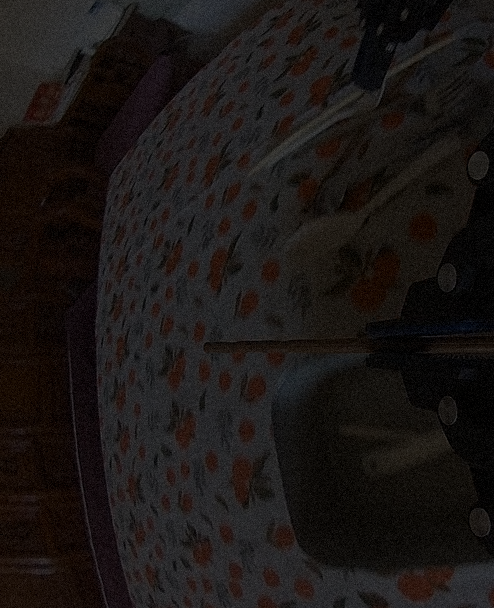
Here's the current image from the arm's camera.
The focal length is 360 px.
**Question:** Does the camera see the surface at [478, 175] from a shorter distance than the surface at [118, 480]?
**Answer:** Yes.

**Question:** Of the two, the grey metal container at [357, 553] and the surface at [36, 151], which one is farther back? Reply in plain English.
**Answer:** The surface at [36, 151], by depth.

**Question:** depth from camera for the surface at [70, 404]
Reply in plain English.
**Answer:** It's 108.5 cm away.

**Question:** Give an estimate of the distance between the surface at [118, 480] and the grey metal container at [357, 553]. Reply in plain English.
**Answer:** Approximately 43.7 cm.

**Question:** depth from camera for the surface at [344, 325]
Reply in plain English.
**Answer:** The surface at [344, 325] sits about 24.8 cm away.

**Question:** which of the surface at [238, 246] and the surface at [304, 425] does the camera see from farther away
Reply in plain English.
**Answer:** The surface at [238, 246].

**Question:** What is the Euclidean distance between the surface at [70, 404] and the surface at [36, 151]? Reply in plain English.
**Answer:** Around 108.3 cm.

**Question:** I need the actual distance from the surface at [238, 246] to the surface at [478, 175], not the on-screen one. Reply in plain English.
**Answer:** The distance is about 29.3 cm.

